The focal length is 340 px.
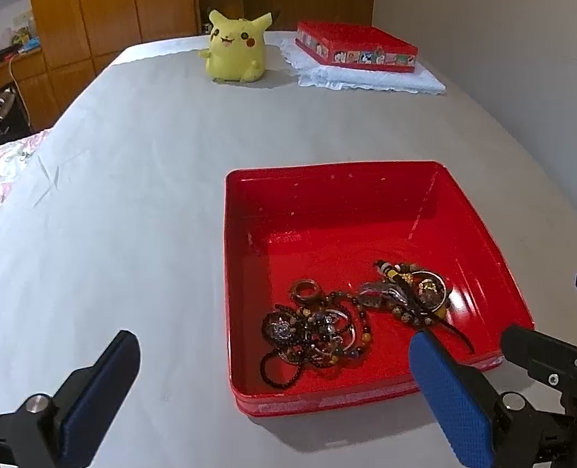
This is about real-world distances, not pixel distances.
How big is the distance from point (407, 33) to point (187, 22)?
4.637ft

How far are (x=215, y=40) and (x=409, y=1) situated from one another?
1.831m

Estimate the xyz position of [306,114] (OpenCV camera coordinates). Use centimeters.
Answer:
(3.3, -21.1, 56.3)

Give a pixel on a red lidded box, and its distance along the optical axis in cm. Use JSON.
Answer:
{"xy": [357, 45], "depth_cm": 64.6}

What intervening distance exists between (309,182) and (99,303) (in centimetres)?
25.7

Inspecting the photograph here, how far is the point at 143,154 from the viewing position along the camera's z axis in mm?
473

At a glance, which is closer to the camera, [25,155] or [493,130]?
[493,130]

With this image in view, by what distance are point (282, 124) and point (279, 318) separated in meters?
0.351

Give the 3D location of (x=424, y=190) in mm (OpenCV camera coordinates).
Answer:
(165, -53, 382)

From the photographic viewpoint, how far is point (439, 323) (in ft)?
0.961

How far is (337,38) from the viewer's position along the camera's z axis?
68.5cm

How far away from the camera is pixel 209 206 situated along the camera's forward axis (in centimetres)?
39.5

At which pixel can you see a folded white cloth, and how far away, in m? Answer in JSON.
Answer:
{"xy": [383, 77], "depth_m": 0.658}

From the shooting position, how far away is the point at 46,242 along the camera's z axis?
13.66 inches

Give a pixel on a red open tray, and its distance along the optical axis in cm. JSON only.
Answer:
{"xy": [329, 192], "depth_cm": 37.2}

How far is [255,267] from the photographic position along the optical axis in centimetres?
33.9

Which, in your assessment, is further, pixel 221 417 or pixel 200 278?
pixel 200 278

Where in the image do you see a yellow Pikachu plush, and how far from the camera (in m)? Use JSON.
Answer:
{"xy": [236, 47], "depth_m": 0.577}

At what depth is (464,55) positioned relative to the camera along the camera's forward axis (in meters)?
1.326

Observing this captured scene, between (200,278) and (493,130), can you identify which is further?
(493,130)

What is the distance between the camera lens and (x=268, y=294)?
31.7 cm
